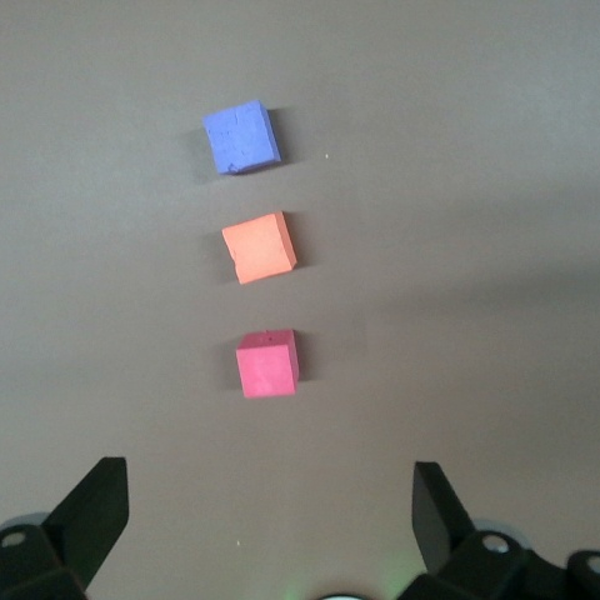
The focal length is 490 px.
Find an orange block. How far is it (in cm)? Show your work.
Pixel: (260, 244)
Edges: (232, 257), (289, 239)
Size in pixels = √((289 - 232)² + (257 - 239)²) = 60 px
Actual size ≈ 6.6 cm
Depth = focal length · actual size / size in pixels = 490 · 6.6 / 60 = 53.9 cm
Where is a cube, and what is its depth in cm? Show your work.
Pixel: (240, 130)
Edges: (232, 108), (250, 169)
Size in pixels = √((250 - 232)² + (169 - 108)²) = 64 px
Actual size ≈ 6.2 cm
Depth = focal length · actual size / size in pixels = 490 · 6.2 / 64 = 47.5 cm
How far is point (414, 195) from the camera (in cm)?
54.8
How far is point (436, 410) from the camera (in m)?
0.610
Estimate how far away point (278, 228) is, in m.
0.517
